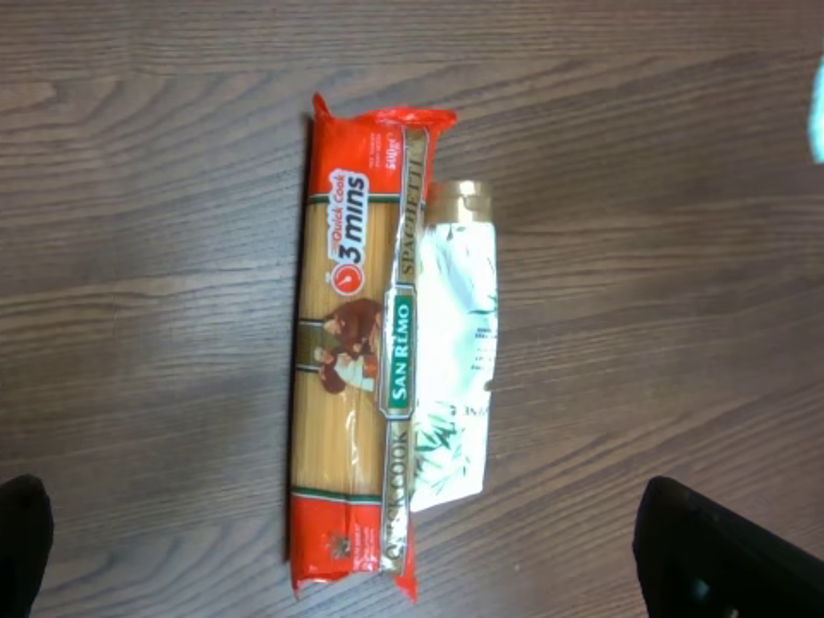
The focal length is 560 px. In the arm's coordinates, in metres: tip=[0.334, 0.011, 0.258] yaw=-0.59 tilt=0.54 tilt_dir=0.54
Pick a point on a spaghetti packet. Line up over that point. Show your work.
Spaghetti packet: pixel (375, 146)
Spot straight below the gripper: (228, 372)
Gap right in the picture ≈ 0.081 m
Gap up in the picture ≈ 0.137 m
Picture right, in the arm's axes = (cos(yaw), sin(yaw)) = (cos(-0.59), sin(-0.59)) = (0.831, -0.556)
Picture up, in the arm's axes = (-sin(yaw), cos(yaw)) = (0.556, 0.831)
Move = gap right × picture right + gap up × picture up = 0.081 × (0.831, -0.556) + 0.137 × (0.556, 0.831) = (0.143, 0.069) m
Goal = tip + move = (0.334, 0.011) + (0.143, 0.069) = (0.477, 0.080) m
Distance to move = √(0.143² + 0.069²) = 0.159 m
Lined up to begin with (within 0.02 m)? 0.159 ≥ 0.02, so no
